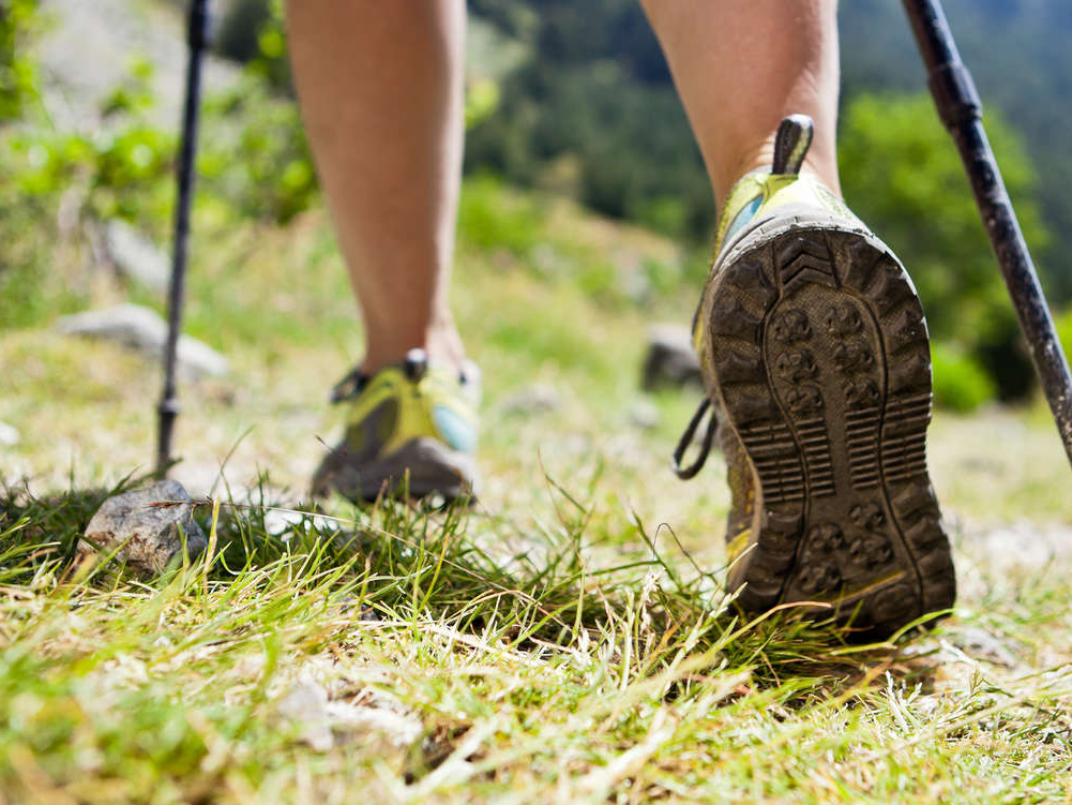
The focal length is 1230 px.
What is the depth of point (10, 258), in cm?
164.3
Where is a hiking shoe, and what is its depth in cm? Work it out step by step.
Location: (819, 407)
Endpoints: (782, 124), (860, 625)
Size in pixels = sqrt((860 - 782)**2 + (625 - 124)**2) = 507 px
Physical size ~ 25.5 cm
Depth = focal length * physical size / size in pixels = 1230 * 25.5 / 507 = 61.9 cm
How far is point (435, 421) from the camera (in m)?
0.795
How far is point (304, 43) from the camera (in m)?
0.823
